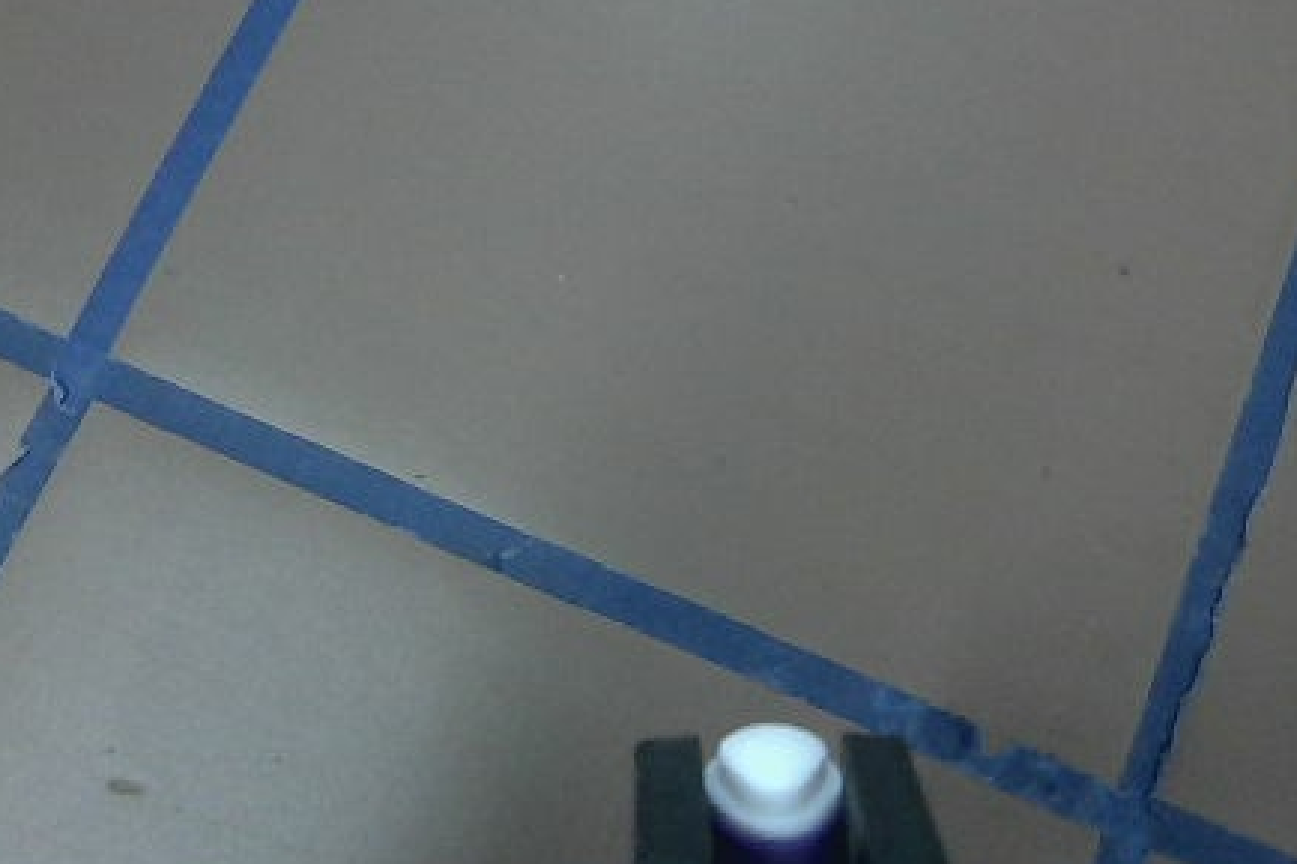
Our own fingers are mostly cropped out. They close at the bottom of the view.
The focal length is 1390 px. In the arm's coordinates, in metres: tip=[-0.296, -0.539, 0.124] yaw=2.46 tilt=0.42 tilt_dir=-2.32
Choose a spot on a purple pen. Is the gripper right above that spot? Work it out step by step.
Purple pen: at (769, 772)
Spot straight below the gripper: (715, 798)
Gap right in the image ~ -0.001 m
Gap up in the image ~ 0.006 m
Image right, in the arm's axes = (cos(yaw), sin(yaw)) = (cos(2.46), sin(2.46)) = (-0.777, 0.630)
Image up, in the arm's axes = (-sin(yaw), cos(yaw)) = (-0.630, -0.777)
Move = gap right * image right + gap up * image up = -0.001 * (-0.777, 0.630) + 0.006 * (-0.630, -0.777) = (-0.003, -0.005) m
Goal = tip + move = (-0.296, -0.539) + (-0.003, -0.005) = (-0.299, -0.544) m
Distance to move = sqrt((-0.003)**2 + (-0.005)**2) = 0.006 m
Lined up (within 0.02 m)? 0.006 < 0.02, so yes
